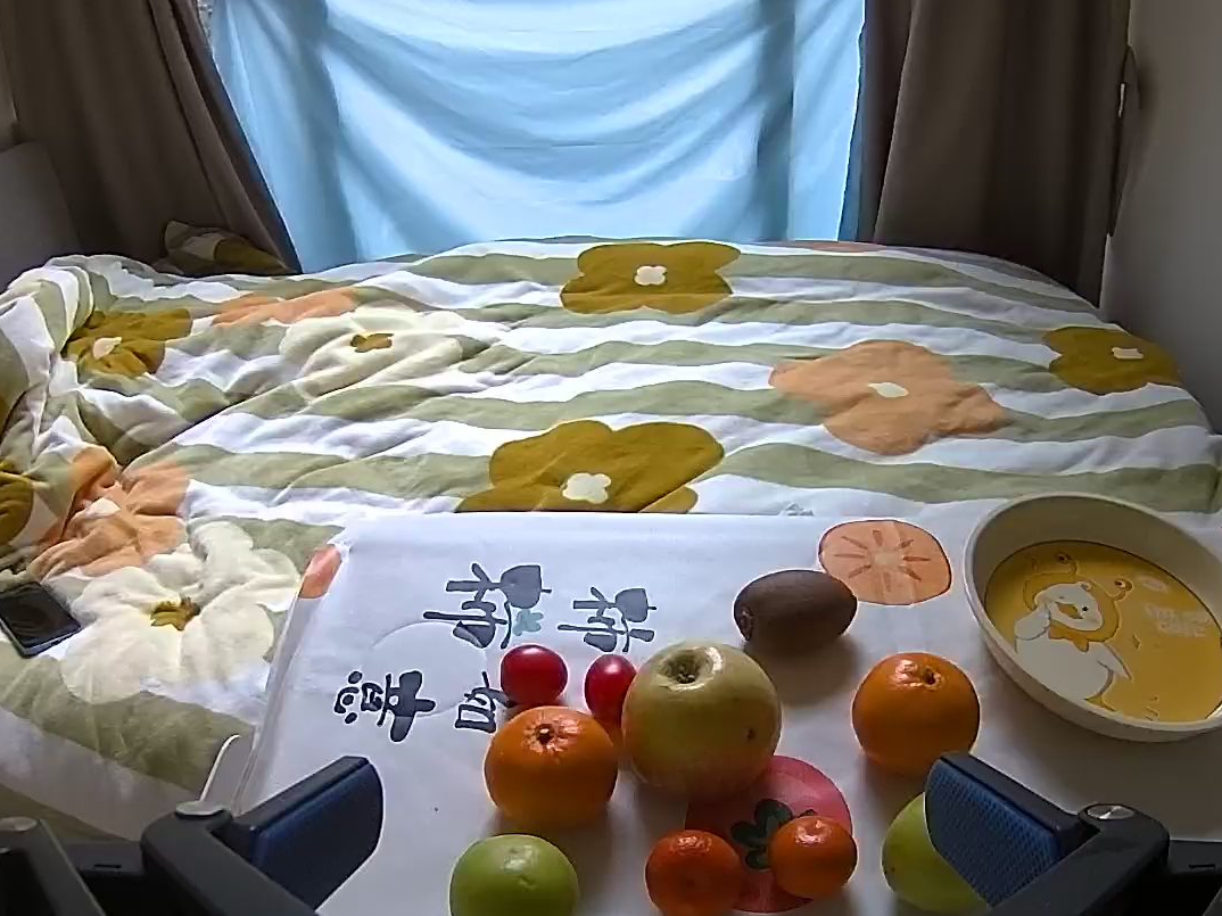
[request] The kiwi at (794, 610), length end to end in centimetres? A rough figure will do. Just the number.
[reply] 7
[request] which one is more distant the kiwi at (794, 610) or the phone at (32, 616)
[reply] phone
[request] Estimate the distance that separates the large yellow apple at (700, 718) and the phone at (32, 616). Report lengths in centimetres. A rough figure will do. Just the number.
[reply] 80
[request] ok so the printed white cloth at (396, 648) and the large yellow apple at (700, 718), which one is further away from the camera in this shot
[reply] printed white cloth
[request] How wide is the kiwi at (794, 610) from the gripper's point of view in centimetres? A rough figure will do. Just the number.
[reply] 5
